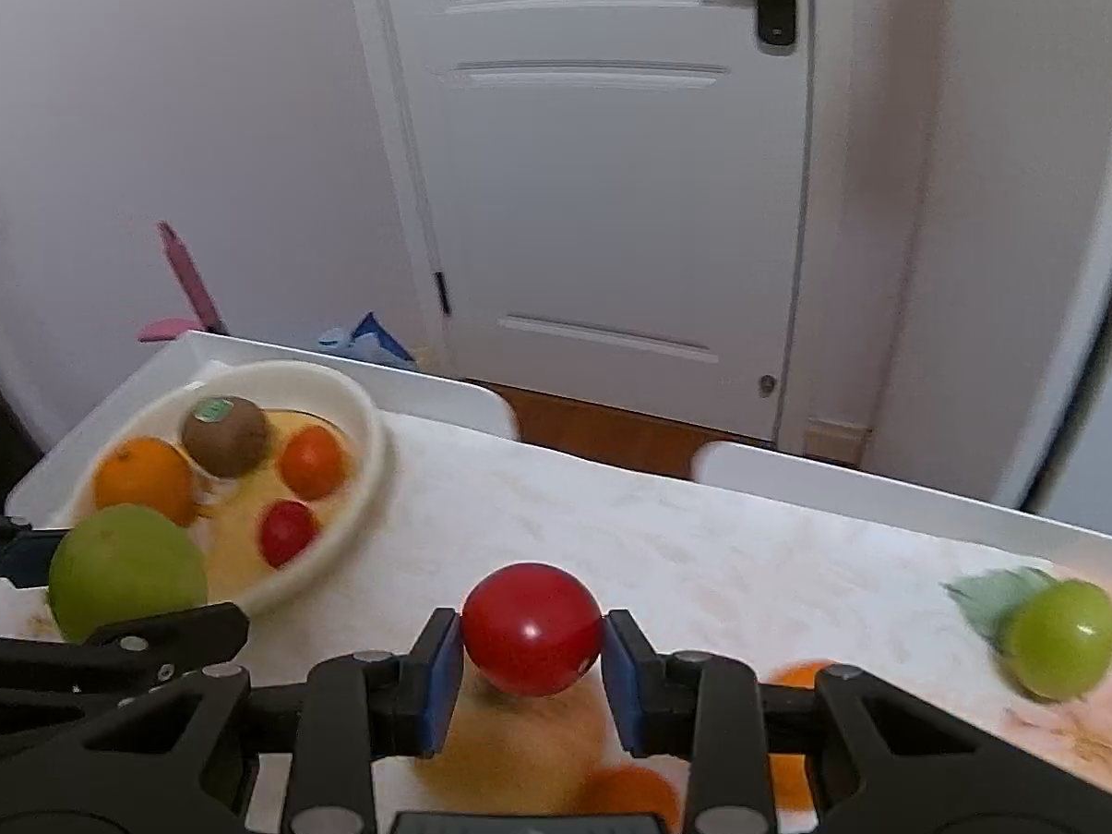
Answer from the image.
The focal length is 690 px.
The small green apple at (1063,639) is at a depth of 8.1in.
Taking depth into account, the red round fruit at (532,630) and the white door at (611,173) are 45.1in apart.
The estimated width of the red round fruit at (532,630) is 1.1in.
Between the small green apple at (1063,639) and the floral cloth at (703,533), the distance is 7.0in.
Of the red round fruit at (532,630) and the white door at (611,173), the more distant from the viewpoint is the white door.
